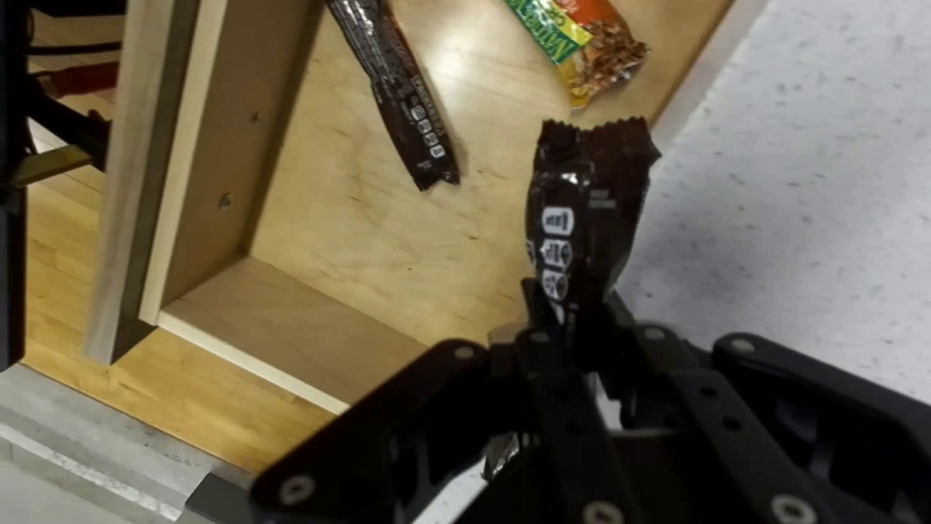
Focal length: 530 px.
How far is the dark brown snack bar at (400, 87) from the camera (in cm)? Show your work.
Real span ≈ 3.2 cm
Opposite edges: (375, 100), (423, 77)
Apparent span = sqrt((423 - 375)^2 + (100 - 77)^2) = 53 px
Depth = focal length * real span / apparent span = 530 * 3.2 / 53 = 32.0 cm
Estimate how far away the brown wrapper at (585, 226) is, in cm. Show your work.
Real span ≈ 2.9 cm
Opposite edges: (526, 208), (633, 241)
Apparent span = sqrt((633 - 526)^2 + (241 - 208)^2) = 112 px
Depth = focal length * real span / apparent span = 530 * 2.9 / 112 = 13.7 cm
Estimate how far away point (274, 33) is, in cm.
29.9
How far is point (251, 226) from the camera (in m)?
0.401
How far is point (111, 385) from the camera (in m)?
1.571
